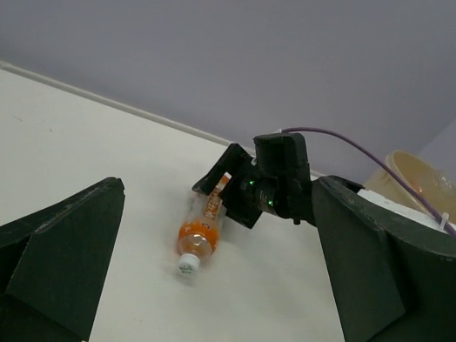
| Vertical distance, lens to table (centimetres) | 43.3 |
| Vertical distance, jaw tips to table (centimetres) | 34.5 |
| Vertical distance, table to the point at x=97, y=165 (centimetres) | 0.0 |
